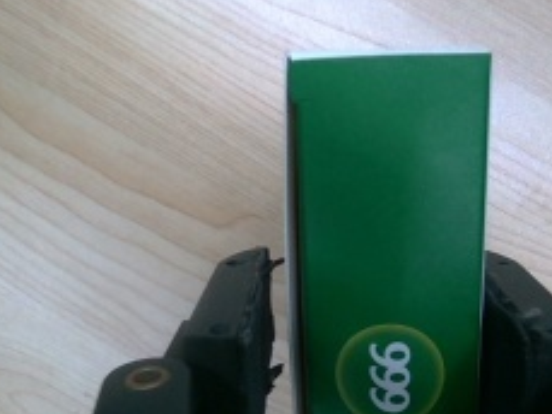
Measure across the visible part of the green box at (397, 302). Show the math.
Real span ~ 3.0 cm
Endpoints: (292, 302), (480, 302)
Span in the image = 480 - 292 = 188 px
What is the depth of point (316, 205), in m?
0.08
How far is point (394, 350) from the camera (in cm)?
8.4
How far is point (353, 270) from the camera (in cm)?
8.1
